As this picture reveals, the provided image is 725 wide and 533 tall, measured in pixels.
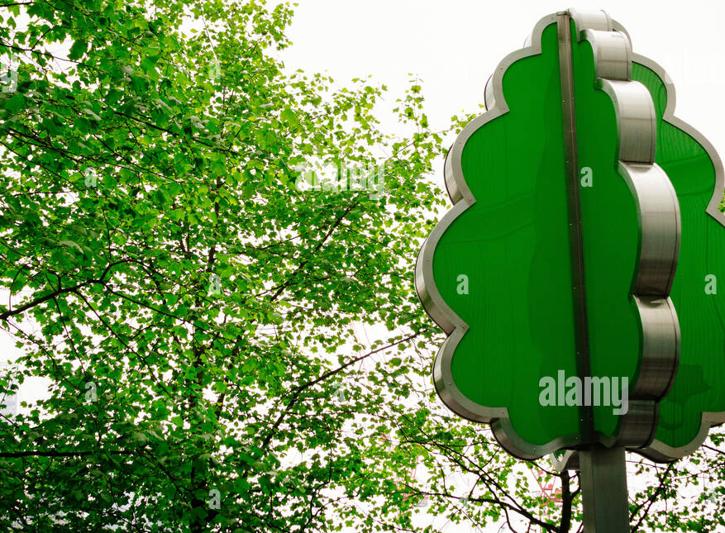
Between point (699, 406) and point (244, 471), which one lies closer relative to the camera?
point (699, 406)

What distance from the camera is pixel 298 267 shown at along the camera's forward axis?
49.6 feet

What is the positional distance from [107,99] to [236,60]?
8.40 meters

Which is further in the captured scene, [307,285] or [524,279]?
[307,285]

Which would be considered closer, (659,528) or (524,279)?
(524,279)

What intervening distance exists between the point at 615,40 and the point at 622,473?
2816 millimetres

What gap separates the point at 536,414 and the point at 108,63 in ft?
17.5

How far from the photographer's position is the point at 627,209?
5170 mm

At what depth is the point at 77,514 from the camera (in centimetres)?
1107

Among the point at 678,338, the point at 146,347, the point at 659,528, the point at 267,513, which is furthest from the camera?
the point at 659,528

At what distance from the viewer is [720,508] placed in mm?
15934

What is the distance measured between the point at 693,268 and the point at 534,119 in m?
1.43

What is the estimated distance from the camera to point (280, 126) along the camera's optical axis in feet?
44.9

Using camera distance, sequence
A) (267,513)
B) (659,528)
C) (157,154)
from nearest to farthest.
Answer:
(157,154) → (267,513) → (659,528)

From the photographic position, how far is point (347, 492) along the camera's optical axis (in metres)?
14.4

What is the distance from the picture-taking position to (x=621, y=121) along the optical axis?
17.4 feet

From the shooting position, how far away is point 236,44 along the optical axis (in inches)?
640

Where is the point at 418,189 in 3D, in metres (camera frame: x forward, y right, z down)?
(15.96, 1.05, -1.45)

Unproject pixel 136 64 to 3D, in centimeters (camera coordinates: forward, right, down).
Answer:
(954, -257, -230)

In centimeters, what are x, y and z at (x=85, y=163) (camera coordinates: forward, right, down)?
(865, -285, -106)

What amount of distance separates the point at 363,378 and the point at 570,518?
434 cm

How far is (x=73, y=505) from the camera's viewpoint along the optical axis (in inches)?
365

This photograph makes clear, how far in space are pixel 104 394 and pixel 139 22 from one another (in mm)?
4547
